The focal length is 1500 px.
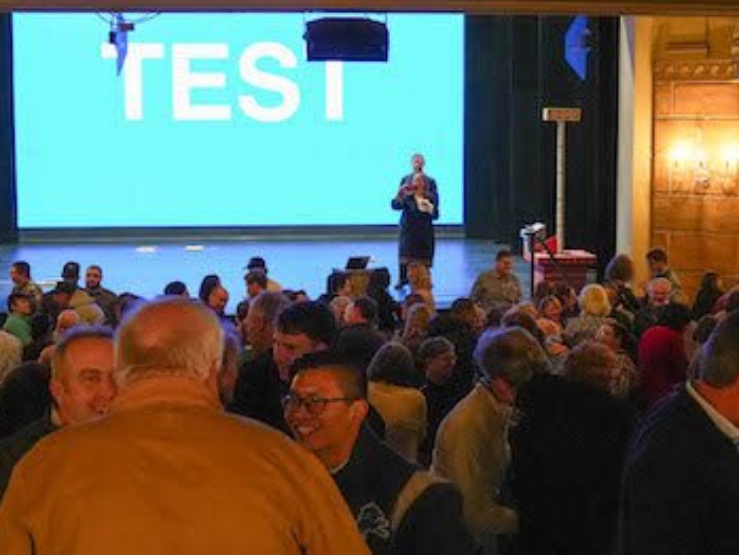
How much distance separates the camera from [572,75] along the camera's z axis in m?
16.6

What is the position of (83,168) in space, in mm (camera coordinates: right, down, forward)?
(-3845, -1466, 20160)

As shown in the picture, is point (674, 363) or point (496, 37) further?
point (496, 37)

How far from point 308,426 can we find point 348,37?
6.61 meters

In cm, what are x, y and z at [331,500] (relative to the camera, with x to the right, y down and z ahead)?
(-6, 33, 224)

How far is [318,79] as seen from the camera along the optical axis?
20.1 metres

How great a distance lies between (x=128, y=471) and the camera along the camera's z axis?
212 cm

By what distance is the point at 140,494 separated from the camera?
6.93ft

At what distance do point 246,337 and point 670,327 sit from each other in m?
1.95

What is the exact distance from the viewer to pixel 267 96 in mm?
19926

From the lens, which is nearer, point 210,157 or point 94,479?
point 94,479

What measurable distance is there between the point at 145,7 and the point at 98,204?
14.4 meters

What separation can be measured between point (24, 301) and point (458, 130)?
1215cm

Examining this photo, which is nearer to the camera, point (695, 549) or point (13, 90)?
point (695, 549)

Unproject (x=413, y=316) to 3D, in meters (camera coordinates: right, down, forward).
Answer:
(0.22, 0.19, 7.36)

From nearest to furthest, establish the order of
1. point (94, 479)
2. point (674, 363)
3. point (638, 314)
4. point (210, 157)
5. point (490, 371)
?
point (94, 479) < point (490, 371) < point (674, 363) < point (638, 314) < point (210, 157)

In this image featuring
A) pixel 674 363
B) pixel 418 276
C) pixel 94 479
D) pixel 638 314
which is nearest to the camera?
pixel 94 479

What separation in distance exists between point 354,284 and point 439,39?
1126 cm

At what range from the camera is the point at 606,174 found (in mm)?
15619

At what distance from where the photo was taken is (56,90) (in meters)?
19.9

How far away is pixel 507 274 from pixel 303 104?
961 centimetres

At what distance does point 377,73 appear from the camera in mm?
20341

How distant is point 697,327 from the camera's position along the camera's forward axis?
20.9ft
